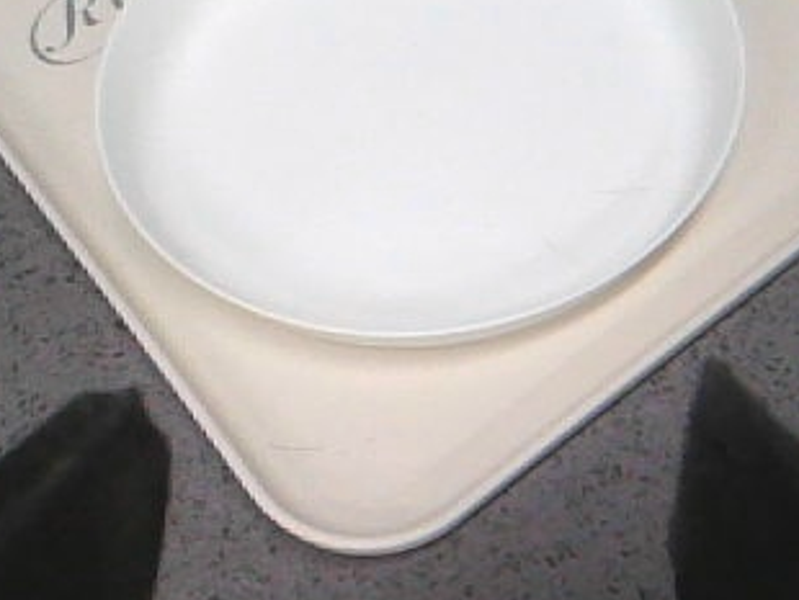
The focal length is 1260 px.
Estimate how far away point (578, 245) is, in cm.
33.9
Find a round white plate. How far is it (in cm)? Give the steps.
Pixel: (426, 86)
Edges: (99, 95), (741, 95)
Size in pixels = 741 − 99 = 642 px
Physical size ≈ 18.3 cm
Distance = focal length × physical size ÷ size in pixels = 1260 × 18.3 ÷ 642 = 35.9 cm
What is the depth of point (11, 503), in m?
0.093
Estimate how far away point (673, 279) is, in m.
0.334
